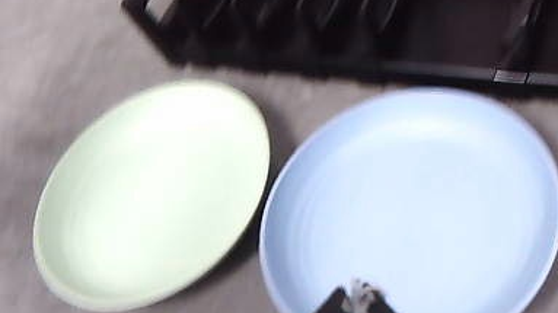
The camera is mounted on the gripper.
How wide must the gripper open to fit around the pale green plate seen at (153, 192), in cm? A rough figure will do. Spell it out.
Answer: twenty centimetres
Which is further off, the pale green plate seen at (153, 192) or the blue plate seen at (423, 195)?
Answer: the pale green plate
